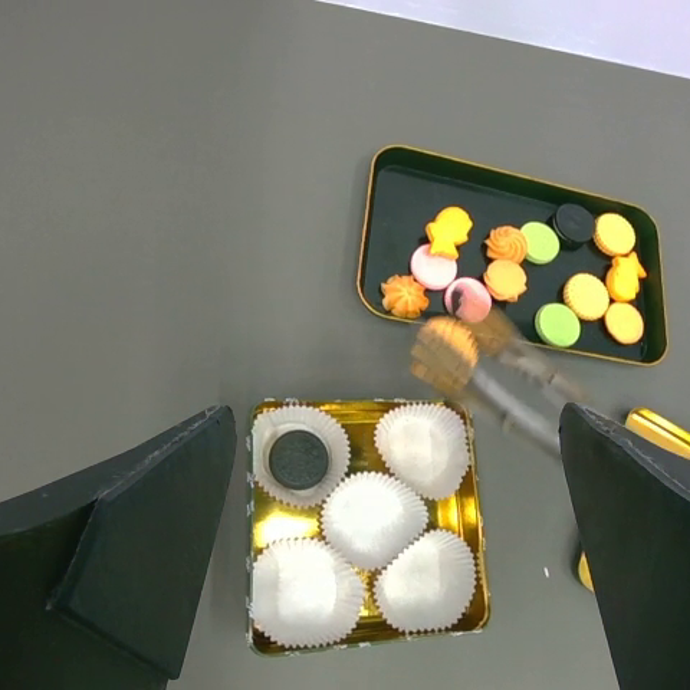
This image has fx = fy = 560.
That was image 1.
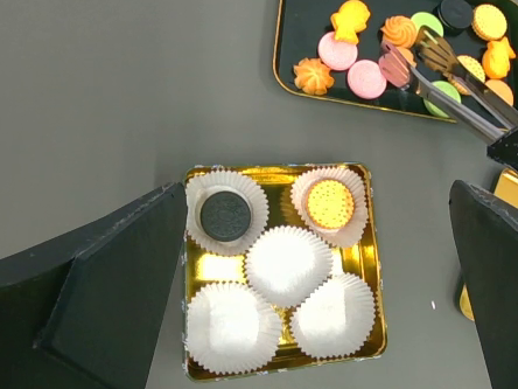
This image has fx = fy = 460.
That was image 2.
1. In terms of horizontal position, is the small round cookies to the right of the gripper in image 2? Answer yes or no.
Yes.
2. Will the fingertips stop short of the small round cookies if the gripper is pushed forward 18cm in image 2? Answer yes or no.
Yes.
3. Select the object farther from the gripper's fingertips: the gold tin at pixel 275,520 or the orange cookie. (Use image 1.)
The orange cookie.
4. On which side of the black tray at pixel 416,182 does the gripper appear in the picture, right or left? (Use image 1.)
Left.
